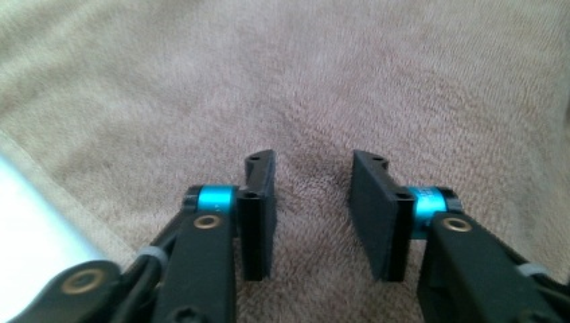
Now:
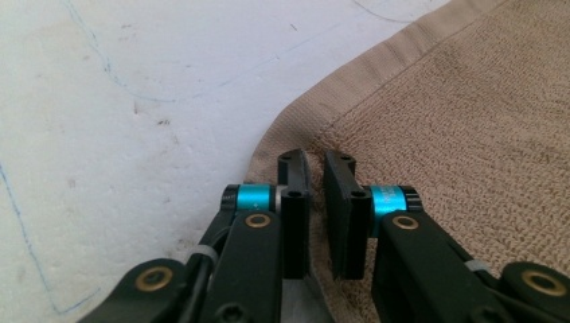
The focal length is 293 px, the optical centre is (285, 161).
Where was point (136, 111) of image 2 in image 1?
out of view
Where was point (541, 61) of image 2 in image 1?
out of view
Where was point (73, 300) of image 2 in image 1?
out of view
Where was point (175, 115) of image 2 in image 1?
out of view
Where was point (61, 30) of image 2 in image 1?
out of view
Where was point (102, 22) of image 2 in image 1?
out of view
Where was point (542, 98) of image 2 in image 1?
out of view
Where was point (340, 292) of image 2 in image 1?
moved
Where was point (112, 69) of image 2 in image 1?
out of view
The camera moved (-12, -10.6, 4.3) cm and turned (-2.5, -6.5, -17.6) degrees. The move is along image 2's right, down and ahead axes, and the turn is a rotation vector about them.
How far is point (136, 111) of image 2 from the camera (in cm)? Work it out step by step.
In image 1: out of view, so can't triangulate
Depth ~ 12.7 cm
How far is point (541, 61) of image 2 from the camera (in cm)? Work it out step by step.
In image 1: out of view, so can't triangulate
Depth ~ 14.6 cm
